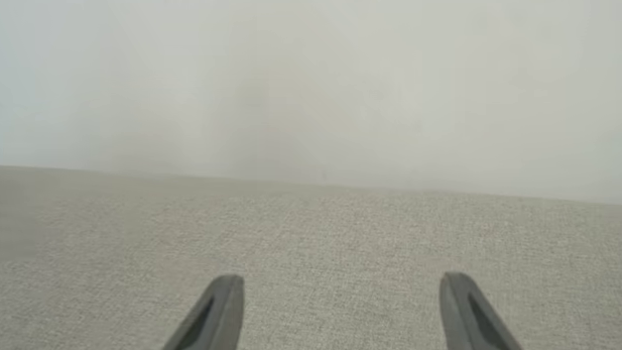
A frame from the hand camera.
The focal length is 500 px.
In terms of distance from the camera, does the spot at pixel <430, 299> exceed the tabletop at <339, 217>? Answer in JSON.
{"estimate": false}
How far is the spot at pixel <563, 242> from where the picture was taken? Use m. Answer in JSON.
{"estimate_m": 0.290}
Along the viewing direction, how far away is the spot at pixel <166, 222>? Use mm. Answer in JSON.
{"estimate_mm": 346}
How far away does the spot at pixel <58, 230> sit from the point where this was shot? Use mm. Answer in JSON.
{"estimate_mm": 349}
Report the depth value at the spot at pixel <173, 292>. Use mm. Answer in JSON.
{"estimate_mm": 272}
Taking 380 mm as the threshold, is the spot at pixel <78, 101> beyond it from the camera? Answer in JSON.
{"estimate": true}
